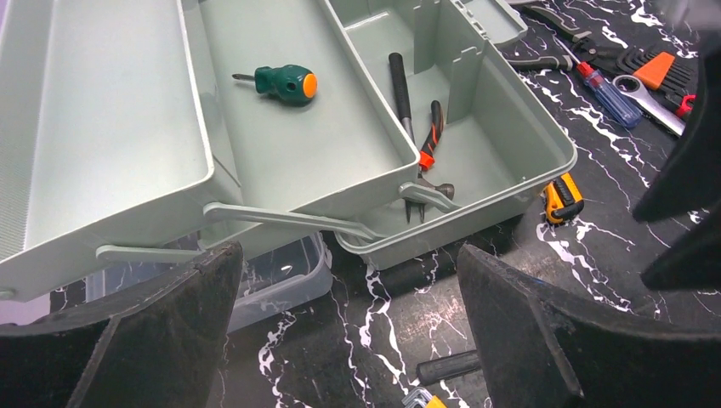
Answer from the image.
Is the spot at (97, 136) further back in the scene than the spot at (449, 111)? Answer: No.
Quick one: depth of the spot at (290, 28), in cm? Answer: 41.2 cm.
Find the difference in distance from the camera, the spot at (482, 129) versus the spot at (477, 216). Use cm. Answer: 12.1 cm.
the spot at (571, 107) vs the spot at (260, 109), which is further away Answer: The spot at (571, 107).
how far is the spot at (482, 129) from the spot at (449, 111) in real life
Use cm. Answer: 4.5 cm.
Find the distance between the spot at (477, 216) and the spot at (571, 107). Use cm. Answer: 24.6 cm.
